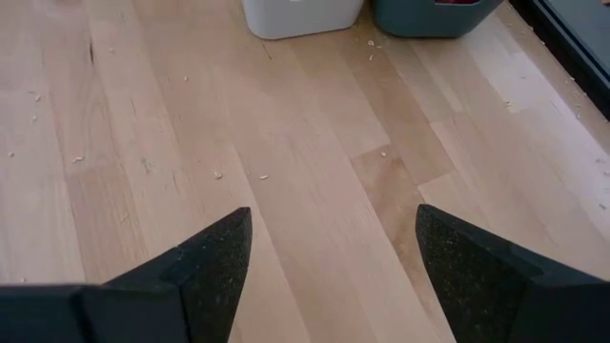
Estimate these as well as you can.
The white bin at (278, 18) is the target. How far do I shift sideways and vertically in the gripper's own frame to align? left: 0.037 m, then up: 0.094 m
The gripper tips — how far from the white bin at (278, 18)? 0.259 m
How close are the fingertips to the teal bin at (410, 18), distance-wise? 0.303 m
